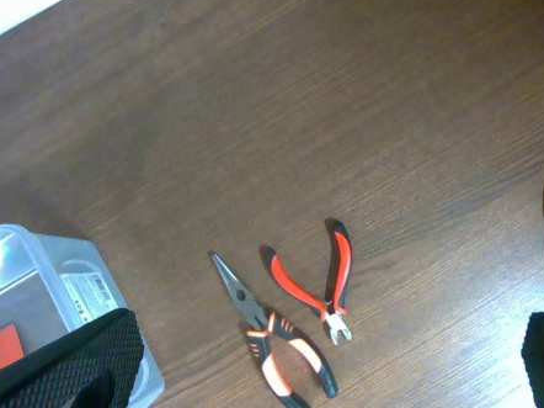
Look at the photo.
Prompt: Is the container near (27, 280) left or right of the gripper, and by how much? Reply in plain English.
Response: I'd say 11.6 inches to the left.

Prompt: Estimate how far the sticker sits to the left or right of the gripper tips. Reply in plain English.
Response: Looks like 7.8 inches to the left.

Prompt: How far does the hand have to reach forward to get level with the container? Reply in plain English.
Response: 9.3 inches more.

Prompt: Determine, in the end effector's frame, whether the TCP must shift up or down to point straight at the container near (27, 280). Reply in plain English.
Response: Move down.

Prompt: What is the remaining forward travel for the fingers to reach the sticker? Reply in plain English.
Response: 7.2 inches from the fingertips.

